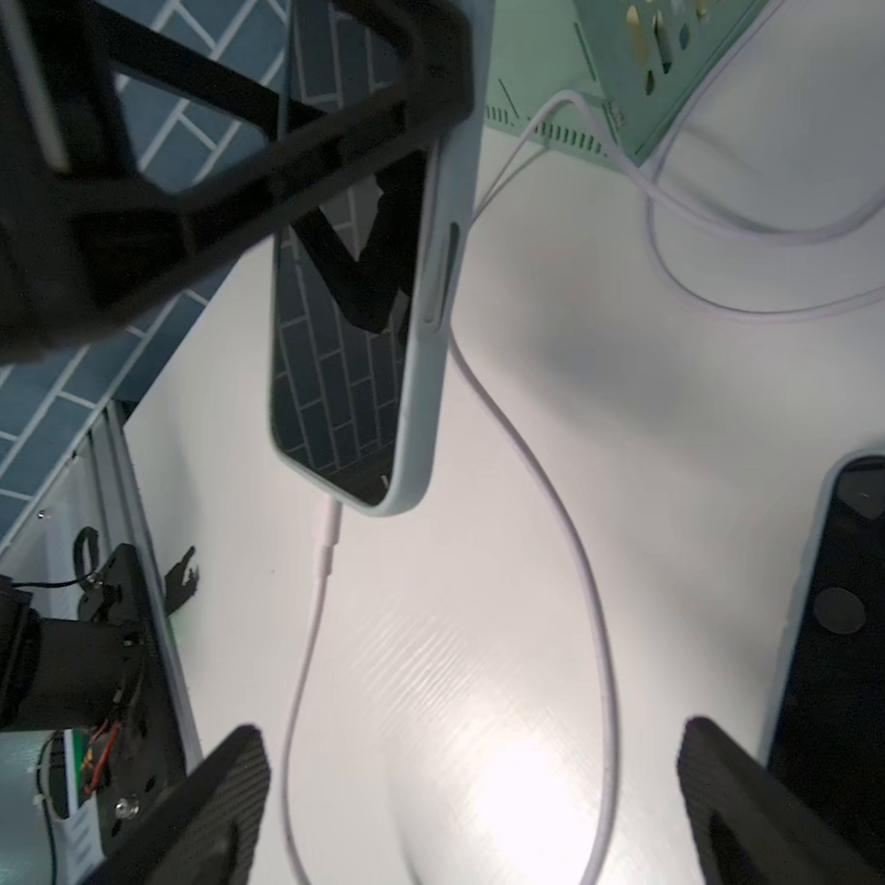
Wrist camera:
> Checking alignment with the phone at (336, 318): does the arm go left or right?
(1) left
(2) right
1
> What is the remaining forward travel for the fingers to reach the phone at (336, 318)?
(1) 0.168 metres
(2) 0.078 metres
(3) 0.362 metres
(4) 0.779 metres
2
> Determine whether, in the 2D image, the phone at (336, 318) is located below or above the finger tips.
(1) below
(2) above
2
